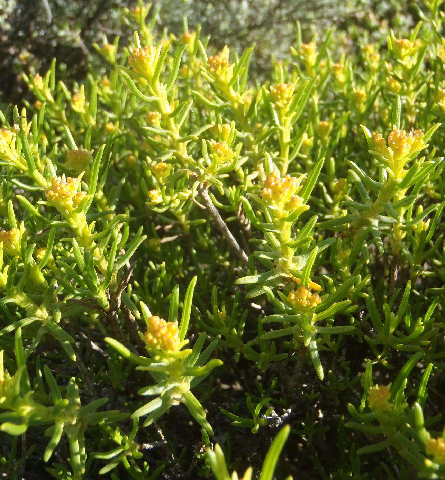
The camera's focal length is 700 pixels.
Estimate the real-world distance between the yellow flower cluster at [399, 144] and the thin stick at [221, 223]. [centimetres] 7.8cm.
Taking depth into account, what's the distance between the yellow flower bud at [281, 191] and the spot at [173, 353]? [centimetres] 6.3cm.
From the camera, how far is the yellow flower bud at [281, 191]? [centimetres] 23.1cm.
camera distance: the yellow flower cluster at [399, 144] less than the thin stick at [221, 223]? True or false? True.
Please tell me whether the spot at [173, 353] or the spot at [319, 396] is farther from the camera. The spot at [319, 396].
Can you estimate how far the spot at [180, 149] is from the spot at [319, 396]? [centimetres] 11.6cm.
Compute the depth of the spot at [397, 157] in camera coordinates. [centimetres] 24.2cm.
